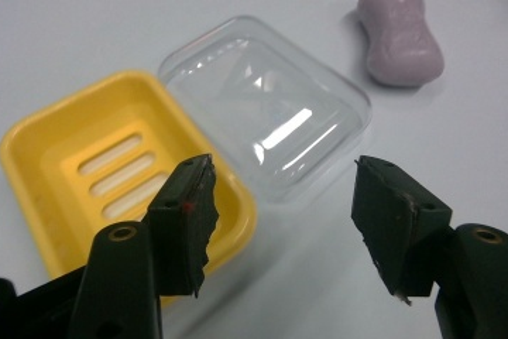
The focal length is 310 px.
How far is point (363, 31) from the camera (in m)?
0.252
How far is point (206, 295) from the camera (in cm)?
16.0
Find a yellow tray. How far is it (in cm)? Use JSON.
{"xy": [91, 153], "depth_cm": 18.9}
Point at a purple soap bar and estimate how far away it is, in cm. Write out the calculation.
Pixel: (405, 60)
Edges: (370, 46), (430, 35)
Size in pixels = sqrt((430 - 370)^2 + (46 - 35)^2) = 61 px
Actual size: about 4.0 cm
Distance from the camera = focal length * actual size / size in pixels = 310 * 4.0 / 61 = 20.3 cm
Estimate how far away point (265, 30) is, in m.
0.254
